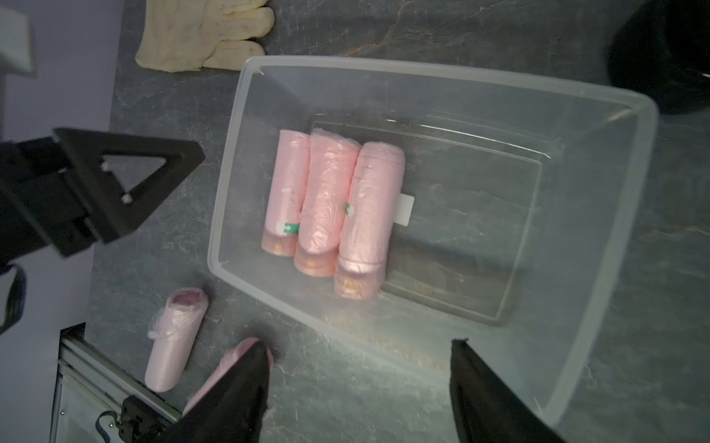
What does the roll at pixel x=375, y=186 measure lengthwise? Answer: 5.3 inches
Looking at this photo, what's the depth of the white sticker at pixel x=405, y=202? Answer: 10.3 inches
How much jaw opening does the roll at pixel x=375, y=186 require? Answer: 1.7 inches
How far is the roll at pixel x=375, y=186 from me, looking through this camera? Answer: 8.6 inches
